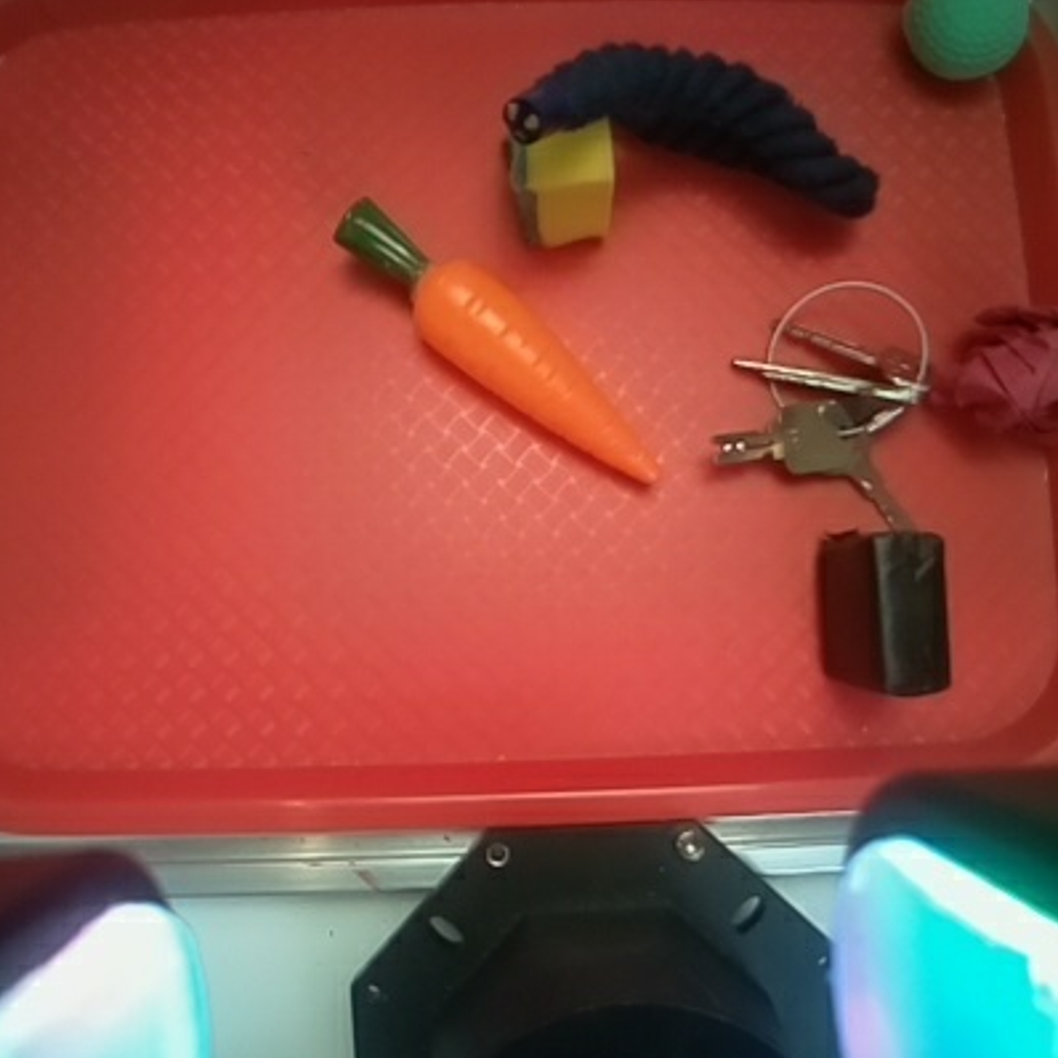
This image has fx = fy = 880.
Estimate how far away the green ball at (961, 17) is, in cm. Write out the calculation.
Actual size ≈ 4.2 cm
Edges: (902, 17), (1030, 17)
Size in the image = 1030 − 902 = 128 px
Distance from the camera = focal length × actual size / size in the image = 880 × 4.2 / 128 = 28.9 cm
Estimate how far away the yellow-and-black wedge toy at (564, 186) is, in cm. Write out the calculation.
Actual size ≈ 3.2 cm
Edges: (514, 195), (616, 177)
Size in the image = √((616 − 514)² + (195 − 177)²) = 104 px
Distance from the camera = focal length × actual size / size in the image = 880 × 3.2 / 104 = 27.1 cm
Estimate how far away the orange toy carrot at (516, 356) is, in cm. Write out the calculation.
Actual size ≈ 12.6 cm
Edges: (344, 219), (656, 468)
Size in the image = √((656 − 344)² + (468 − 219)²) = 399 px
Distance from the camera = focal length × actual size / size in the image = 880 × 12.6 / 399 = 27.8 cm
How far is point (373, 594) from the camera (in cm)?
28.4
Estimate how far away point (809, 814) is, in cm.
28.5
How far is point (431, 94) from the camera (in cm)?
29.4
